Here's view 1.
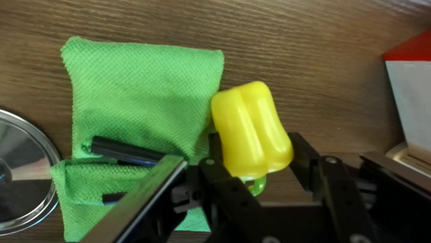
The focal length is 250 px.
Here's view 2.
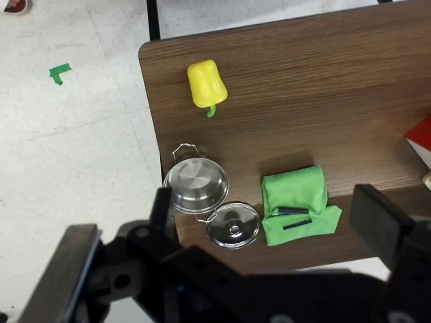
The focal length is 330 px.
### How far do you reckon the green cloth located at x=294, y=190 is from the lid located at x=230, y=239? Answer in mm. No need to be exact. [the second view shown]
About 149 mm, straight-line.

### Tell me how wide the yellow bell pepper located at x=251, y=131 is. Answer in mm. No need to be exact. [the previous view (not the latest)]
The yellow bell pepper located at x=251, y=131: about 40 mm.

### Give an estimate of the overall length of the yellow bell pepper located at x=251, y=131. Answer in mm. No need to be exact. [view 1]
Approximately 59 mm.

